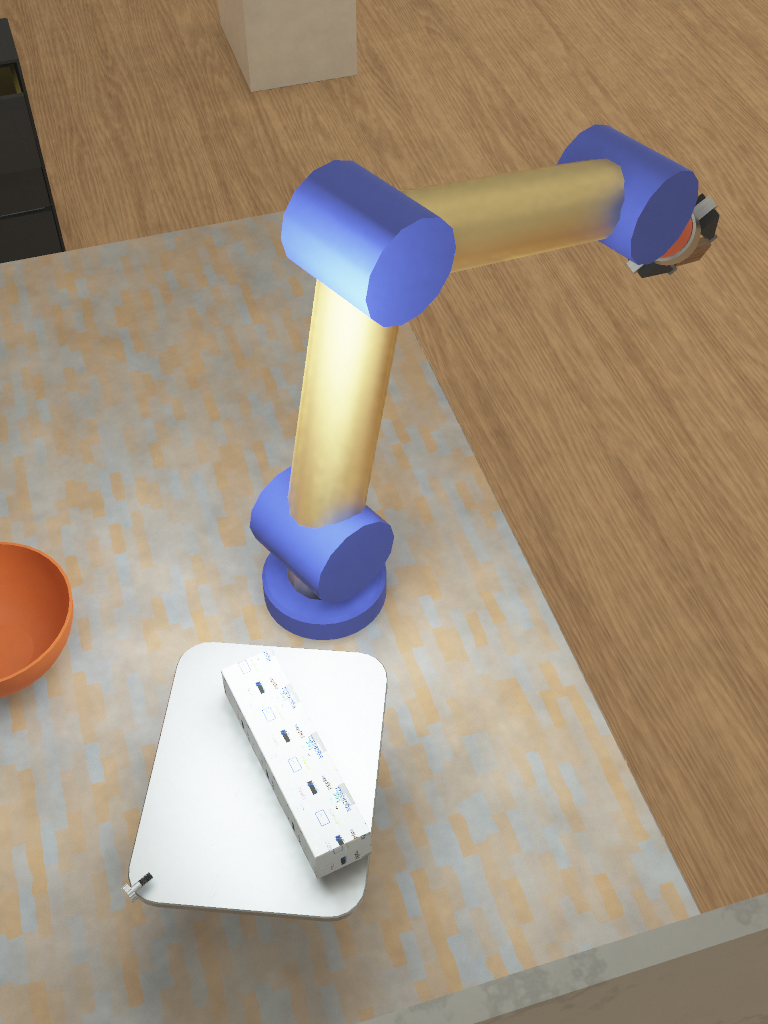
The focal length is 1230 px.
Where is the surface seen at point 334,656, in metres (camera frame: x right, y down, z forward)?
(-0.044, 0.127, 1.079)

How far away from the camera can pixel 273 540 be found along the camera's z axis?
3.878ft

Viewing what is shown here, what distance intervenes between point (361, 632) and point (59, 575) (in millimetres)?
304

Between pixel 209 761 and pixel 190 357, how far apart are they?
2.117 ft

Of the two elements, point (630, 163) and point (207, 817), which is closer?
point (207, 817)

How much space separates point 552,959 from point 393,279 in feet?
1.88

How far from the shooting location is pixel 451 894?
1.06 meters

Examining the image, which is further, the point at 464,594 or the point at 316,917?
the point at 464,594

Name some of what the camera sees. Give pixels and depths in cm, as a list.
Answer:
- bolt [136,887]: 93.1 cm

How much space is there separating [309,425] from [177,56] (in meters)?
2.94

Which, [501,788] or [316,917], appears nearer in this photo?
[316,917]

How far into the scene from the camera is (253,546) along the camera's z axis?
131.5 centimetres

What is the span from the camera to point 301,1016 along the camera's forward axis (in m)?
0.99

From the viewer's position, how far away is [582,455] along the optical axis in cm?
258.9

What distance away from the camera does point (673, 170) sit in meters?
1.12

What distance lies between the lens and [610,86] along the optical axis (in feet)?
11.64

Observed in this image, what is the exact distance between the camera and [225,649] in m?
1.08

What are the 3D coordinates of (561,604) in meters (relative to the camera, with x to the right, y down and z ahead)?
(0.337, 0.176, 2.335)
